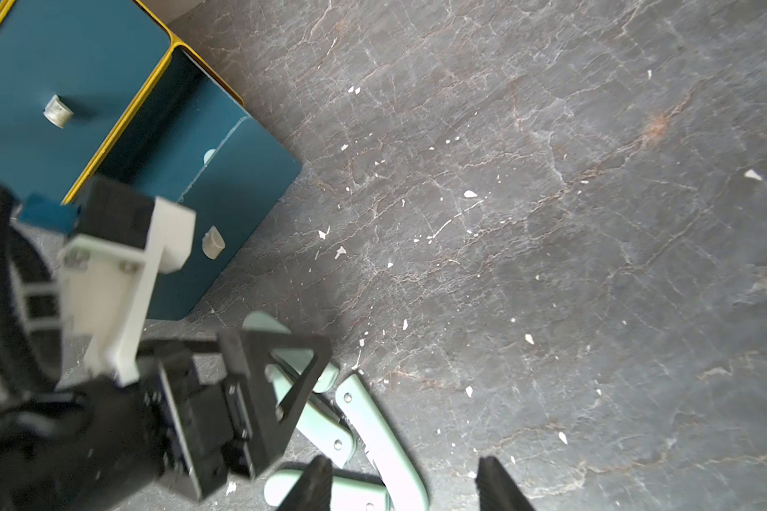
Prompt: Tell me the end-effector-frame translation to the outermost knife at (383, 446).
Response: Left by 1.8 centimetres, down by 9.8 centimetres and forward by 8.6 centimetres

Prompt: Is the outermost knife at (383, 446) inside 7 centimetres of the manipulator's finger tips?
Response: No

